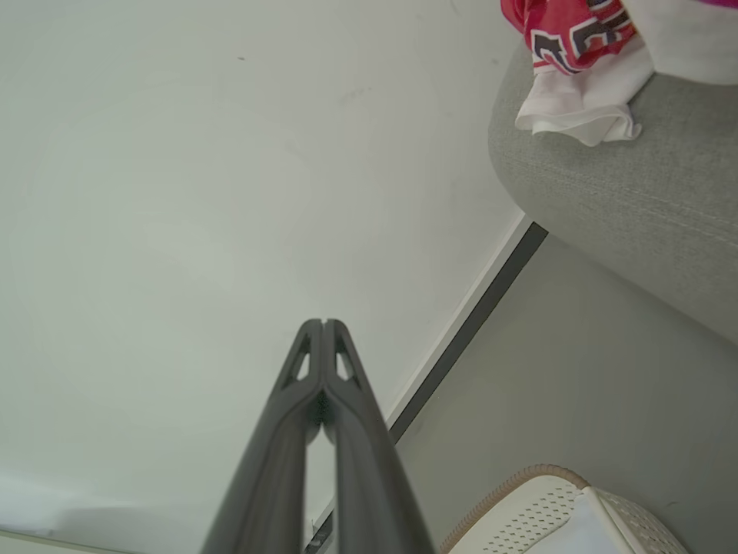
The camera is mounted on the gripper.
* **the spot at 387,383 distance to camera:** 0.827 meters.
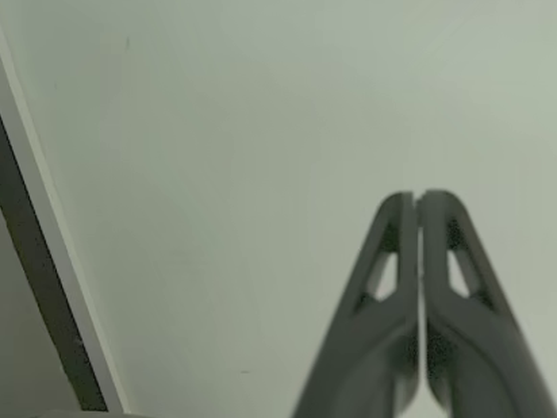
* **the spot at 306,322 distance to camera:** 0.871 meters.
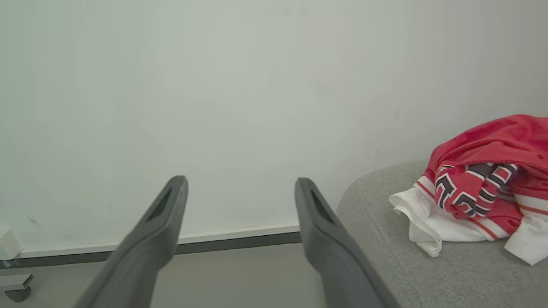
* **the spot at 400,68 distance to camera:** 0.620 meters.
